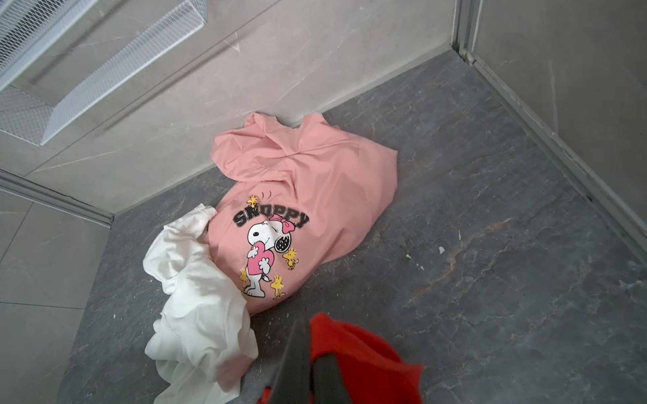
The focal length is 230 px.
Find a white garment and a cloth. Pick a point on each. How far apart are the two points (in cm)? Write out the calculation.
White garment: pixel (203, 348), depth: about 32.4 cm
Cloth: pixel (308, 198), depth: about 42.9 cm
Offset in the image plane: about 25.2 cm
Depth offset = 42.9 - 32.4 = 10.5 cm
Distance = sqrt(offset in the image plane^2 + depth offset^2) = sqrt(25.2^2 + 10.5^2) = 27.3 cm
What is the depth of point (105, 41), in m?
0.425
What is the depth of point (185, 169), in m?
0.710
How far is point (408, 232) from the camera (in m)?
0.372
